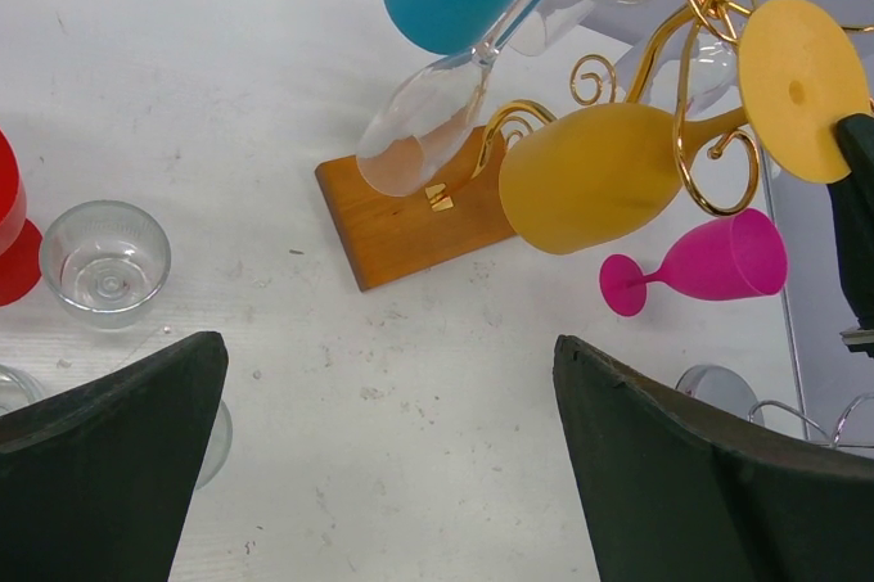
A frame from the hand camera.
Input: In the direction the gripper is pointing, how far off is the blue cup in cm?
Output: 26.5 cm
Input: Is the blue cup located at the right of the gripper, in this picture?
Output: Yes
